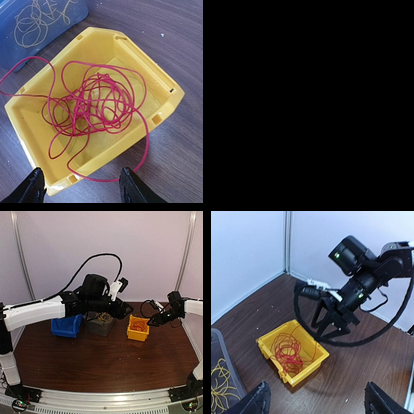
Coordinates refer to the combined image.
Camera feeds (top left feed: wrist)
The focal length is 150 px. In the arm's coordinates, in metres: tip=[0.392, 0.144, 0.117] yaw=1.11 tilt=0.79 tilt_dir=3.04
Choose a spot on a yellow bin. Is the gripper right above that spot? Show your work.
Yellow bin: at (169, 102)
Where the gripper would land: (92, 169)
Offset right in the image ≈ 0.070 m
Offset up in the image ≈ 0.050 m
Image right, in the arm's axes = (cos(yaw), sin(yaw)) = (cos(1.11), sin(1.11)) = (0.445, 0.896)
Image up, in the arm's axes = (-sin(yaw), cos(yaw)) = (-0.896, 0.445)
Move = offset right · image right + offset up · image up = 0.070 · (0.445, 0.896) + 0.050 · (-0.896, 0.445) = (-0.014, 0.085) m
Goal = tip + move = (0.392, 0.144) + (-0.014, 0.085) = (0.378, 0.229) m
Length of the move = √((-0.014)² + 0.085²) = 0.086 m
Lined up (within 0.02 m)? 0.086 ≥ 0.02, so no
